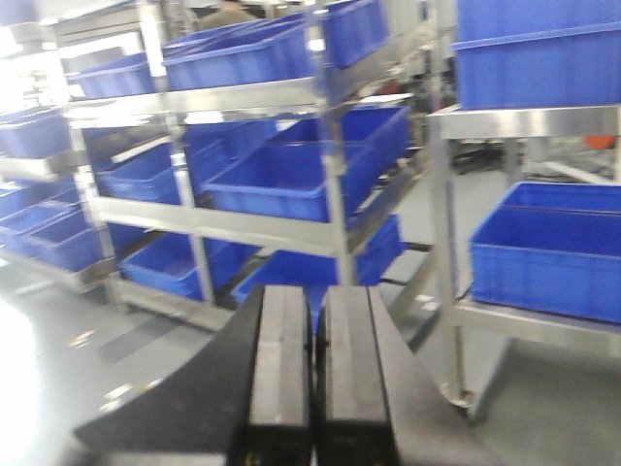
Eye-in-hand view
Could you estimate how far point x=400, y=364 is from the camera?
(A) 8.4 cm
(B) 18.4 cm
(A) 8.4 cm
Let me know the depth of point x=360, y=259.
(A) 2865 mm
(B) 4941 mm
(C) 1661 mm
(C) 1661 mm
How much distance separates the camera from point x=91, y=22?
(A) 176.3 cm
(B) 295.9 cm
(A) 176.3 cm
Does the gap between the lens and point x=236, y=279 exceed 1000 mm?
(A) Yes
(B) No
(A) Yes
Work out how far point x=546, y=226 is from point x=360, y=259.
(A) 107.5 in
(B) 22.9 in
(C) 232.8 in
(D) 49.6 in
(B) 22.9 in
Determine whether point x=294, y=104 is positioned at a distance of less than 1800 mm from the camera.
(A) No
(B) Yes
(B) Yes
